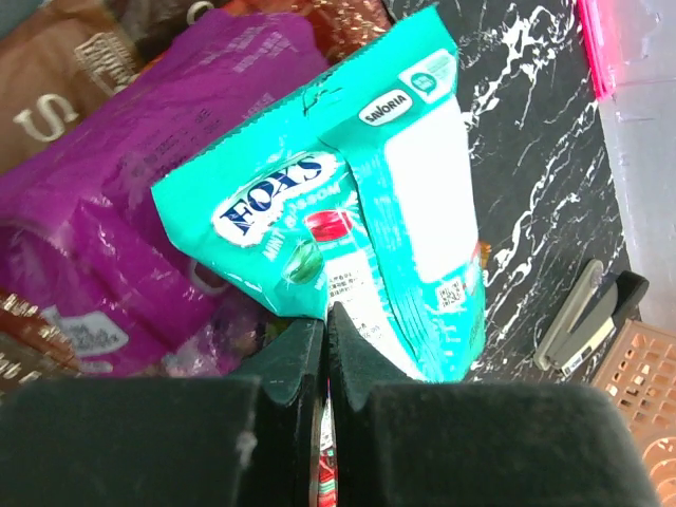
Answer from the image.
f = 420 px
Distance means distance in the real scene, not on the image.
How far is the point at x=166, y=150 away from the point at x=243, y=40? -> About 56 mm, straight-line.
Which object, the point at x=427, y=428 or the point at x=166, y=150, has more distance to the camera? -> the point at x=166, y=150
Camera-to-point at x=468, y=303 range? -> The depth is 165 mm.
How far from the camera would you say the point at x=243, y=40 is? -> About 154 mm.
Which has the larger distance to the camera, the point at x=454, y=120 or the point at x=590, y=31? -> The point at x=590, y=31 is further.
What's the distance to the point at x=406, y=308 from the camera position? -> The depth is 148 mm.
